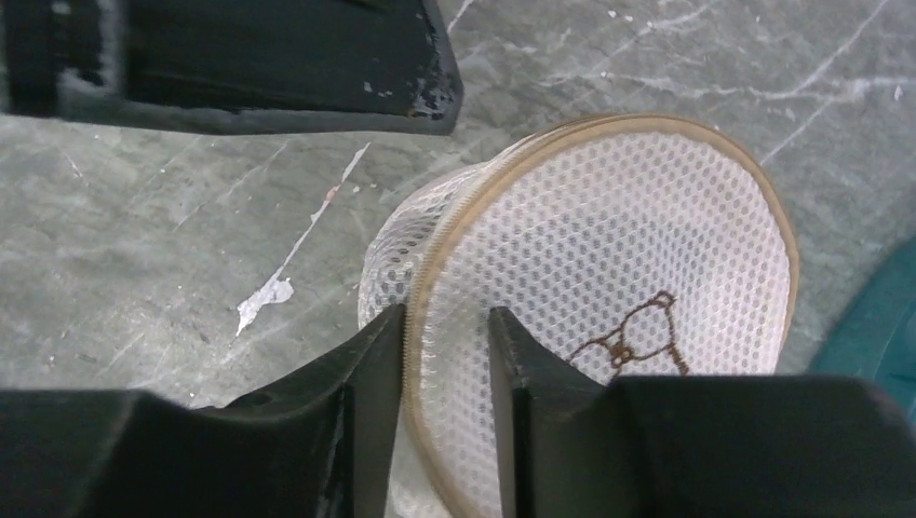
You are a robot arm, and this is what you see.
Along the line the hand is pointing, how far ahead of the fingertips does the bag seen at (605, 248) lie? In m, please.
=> 0.021 m
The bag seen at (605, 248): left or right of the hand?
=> right
